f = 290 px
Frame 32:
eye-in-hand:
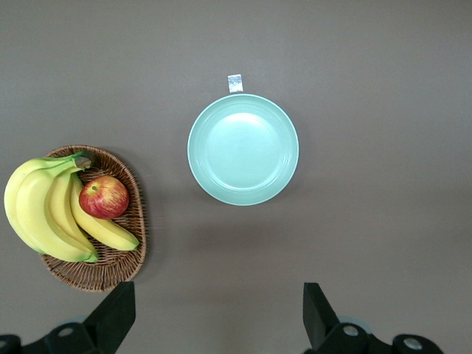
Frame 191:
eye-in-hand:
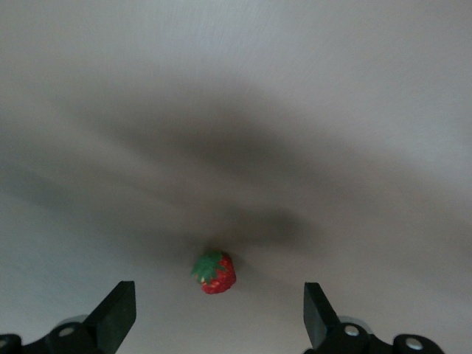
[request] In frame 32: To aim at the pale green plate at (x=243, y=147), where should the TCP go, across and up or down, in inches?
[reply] 0.8 inches to the right; 3.5 inches up
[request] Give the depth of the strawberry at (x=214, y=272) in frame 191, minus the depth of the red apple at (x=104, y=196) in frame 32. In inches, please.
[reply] -10.5 inches
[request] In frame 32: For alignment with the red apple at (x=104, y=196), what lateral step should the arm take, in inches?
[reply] 8.5 inches to the left
